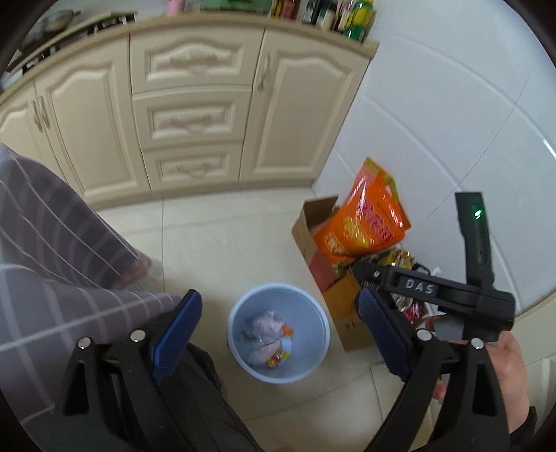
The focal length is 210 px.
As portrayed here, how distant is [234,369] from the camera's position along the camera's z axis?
1.949 ft

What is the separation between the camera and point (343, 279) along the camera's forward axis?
666 mm

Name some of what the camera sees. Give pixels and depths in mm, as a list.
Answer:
- light blue bin (302, 343): 594 mm
- orange scrap (287, 330): 646 mm

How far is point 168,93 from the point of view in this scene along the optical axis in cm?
50.3

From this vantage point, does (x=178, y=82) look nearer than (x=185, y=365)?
No

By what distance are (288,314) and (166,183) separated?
0.717 m

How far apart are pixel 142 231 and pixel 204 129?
494 mm

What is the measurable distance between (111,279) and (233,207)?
76.3 cm

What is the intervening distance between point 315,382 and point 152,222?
921mm

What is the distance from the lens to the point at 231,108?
0.636m

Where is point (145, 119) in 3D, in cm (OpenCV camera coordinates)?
(-45.3, -38.3, 54.3)

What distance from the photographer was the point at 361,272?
196 millimetres

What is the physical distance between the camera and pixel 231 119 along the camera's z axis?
2.216 ft

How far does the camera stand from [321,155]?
956 mm

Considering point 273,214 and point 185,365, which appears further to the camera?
point 273,214

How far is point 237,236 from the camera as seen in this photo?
0.886 meters

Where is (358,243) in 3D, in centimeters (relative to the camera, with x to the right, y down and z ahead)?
(27.6, 3.8, 70.9)
